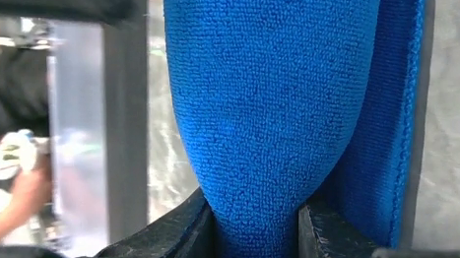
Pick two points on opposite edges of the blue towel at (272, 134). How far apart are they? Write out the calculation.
Actual span ≈ 6.7 cm
Endpoints: (181, 134), (410, 134)
Apparent span = 410 - 181 = 229 px
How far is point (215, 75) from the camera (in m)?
0.10
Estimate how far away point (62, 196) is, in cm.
68.9
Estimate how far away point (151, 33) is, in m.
0.31
